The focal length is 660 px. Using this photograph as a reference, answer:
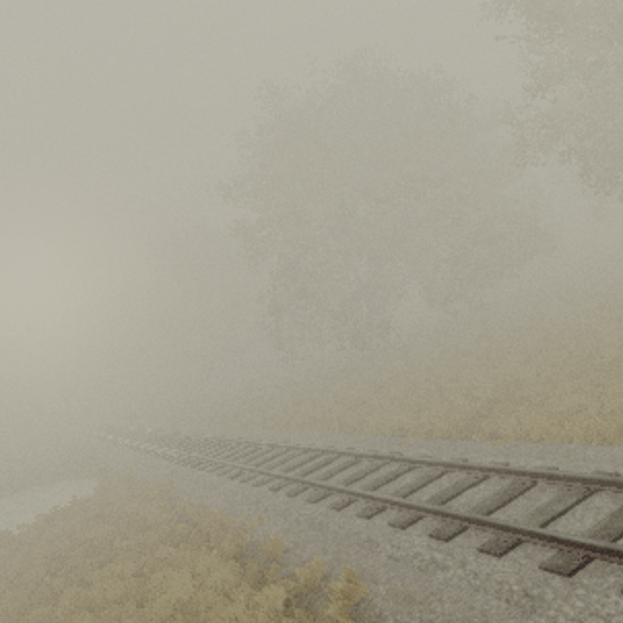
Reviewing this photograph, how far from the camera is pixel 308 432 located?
2387cm

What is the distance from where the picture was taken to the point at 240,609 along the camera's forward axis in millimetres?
11403

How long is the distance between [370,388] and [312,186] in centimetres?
1779

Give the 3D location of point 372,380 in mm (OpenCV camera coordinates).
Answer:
(2679, 3001, 29759)

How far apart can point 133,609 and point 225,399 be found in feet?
107

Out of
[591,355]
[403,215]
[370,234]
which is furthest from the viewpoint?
[403,215]

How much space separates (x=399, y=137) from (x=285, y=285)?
11.4m

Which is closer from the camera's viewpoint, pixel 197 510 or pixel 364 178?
pixel 197 510

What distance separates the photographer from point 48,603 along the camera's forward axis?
52.7 ft

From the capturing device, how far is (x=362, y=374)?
34022 mm

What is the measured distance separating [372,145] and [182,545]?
27.7 metres

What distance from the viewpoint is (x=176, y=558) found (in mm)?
16173

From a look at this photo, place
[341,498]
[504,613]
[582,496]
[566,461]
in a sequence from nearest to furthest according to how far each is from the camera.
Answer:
[504,613] < [582,496] < [566,461] < [341,498]

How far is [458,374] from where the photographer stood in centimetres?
2351

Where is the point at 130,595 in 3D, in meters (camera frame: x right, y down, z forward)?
(-3.85, 5.98, 14.32)

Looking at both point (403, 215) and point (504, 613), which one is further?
point (403, 215)

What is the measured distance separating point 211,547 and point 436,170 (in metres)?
29.9

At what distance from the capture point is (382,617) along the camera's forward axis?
9.37 meters

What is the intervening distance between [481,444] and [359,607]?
606 centimetres

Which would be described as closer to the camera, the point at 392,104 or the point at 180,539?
the point at 180,539

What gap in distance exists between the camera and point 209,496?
65.4 ft

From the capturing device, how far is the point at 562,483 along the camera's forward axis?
1052 centimetres
